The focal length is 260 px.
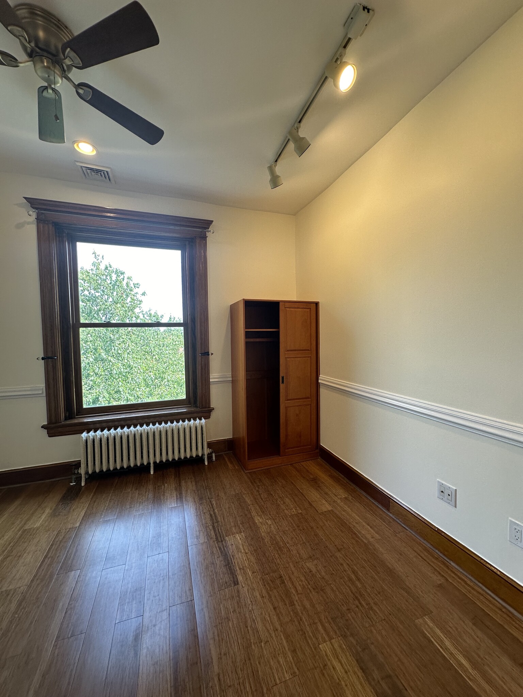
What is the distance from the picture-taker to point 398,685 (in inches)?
39.0

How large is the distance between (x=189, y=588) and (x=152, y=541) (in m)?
0.48

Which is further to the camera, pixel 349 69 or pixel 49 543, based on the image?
pixel 49 543

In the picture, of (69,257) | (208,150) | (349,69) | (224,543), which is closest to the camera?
(349,69)

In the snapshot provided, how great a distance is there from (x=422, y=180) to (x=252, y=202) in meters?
1.73

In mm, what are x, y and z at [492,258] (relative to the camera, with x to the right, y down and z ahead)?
(1166, -457, 1325)

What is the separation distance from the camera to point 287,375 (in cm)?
271

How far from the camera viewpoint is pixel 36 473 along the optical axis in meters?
2.43

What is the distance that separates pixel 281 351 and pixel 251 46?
6.80 ft

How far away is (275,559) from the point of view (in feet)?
5.16

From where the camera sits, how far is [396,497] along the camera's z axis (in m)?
1.92

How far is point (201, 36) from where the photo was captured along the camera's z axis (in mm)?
1262

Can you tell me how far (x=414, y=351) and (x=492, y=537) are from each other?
3.46 feet

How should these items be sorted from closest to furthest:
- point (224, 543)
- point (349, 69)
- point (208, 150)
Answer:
point (349, 69) → point (224, 543) → point (208, 150)

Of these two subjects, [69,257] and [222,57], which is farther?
[69,257]

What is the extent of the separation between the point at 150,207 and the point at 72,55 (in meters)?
1.58

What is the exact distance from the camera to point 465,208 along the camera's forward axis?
4.69ft

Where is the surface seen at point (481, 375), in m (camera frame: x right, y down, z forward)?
(1.17, 0.15, 1.39)

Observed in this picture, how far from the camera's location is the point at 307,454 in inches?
111

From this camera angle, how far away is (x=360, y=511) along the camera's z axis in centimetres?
199

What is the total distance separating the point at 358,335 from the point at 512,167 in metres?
1.31

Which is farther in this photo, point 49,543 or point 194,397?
point 194,397

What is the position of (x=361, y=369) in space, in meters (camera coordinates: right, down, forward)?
(0.85, 0.18, 2.23)
